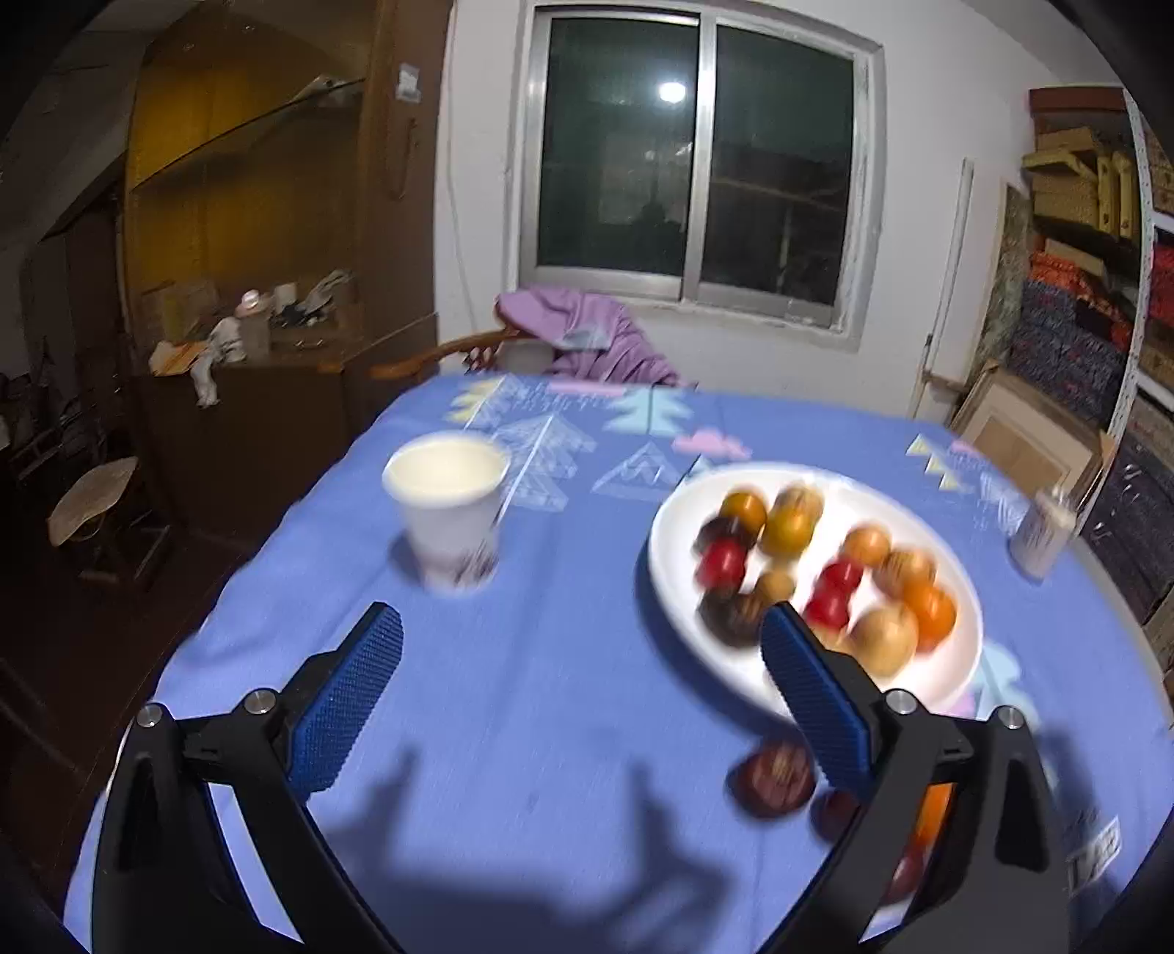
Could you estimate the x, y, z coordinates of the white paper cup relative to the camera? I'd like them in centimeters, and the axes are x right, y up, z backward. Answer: (-8.5, 0.3, -28.0)
